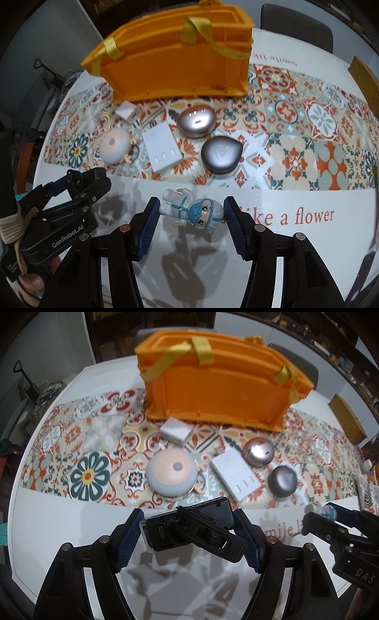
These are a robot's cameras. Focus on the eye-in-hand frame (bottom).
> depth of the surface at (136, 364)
38.7 centimeters from the camera.
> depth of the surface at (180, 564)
16.8 centimeters from the camera.
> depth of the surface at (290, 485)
19.5 centimeters from the camera.
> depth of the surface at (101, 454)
22.8 centimeters from the camera.
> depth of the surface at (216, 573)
16.3 centimeters from the camera.
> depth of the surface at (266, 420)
25.5 centimeters from the camera.
